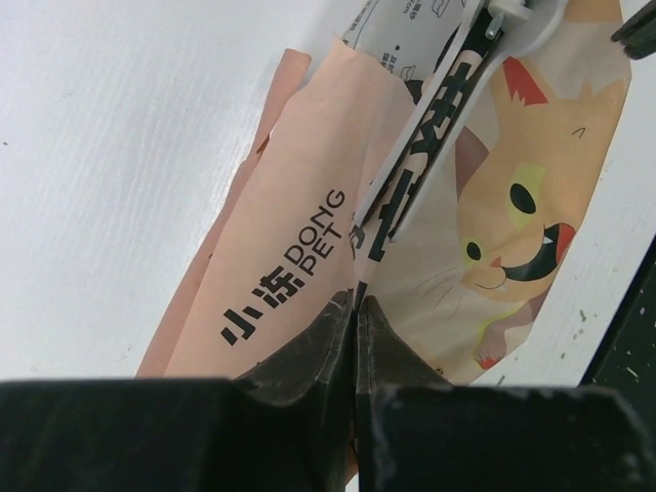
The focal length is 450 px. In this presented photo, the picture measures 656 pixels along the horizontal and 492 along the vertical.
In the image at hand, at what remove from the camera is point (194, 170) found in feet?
0.834

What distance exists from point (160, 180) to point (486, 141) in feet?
0.597

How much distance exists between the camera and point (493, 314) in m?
0.158

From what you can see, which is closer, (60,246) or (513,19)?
(513,19)

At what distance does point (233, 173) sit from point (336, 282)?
0.402 feet

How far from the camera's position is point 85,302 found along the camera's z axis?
0.869 feet

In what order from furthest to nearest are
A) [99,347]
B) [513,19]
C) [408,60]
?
1. [99,347]
2. [408,60]
3. [513,19]

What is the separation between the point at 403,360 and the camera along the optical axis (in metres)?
0.087

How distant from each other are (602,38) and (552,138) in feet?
0.134

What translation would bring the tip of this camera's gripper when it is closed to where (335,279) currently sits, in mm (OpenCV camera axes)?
(-8, -6, 11)

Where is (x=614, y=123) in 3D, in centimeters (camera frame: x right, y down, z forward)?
(10.6, -4.5, 15.3)

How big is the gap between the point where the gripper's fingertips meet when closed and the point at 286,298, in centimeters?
2.7

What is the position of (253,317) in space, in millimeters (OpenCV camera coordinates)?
(-25, 25, 158)

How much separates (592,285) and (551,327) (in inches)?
1.48

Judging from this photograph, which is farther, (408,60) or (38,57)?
(38,57)

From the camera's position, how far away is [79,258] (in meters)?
0.261

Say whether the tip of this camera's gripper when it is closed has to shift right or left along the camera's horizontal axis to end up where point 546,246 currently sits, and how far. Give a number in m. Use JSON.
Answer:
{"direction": "right", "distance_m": 0.068}

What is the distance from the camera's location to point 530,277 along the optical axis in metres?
0.154

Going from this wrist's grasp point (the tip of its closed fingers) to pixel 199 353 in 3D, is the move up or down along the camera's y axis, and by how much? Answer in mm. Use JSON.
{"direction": "down", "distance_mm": 19}

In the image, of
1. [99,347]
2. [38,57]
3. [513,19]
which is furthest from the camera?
[99,347]

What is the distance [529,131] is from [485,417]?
0.462ft

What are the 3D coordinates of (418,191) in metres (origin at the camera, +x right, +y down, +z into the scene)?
(0.027, -0.016, 0.131)

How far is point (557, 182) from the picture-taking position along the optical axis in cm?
15.1

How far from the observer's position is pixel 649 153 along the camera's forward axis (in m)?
0.255

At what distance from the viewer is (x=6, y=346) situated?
26.8cm

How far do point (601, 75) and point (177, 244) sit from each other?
221mm

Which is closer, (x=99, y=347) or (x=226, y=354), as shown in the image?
(x=226, y=354)
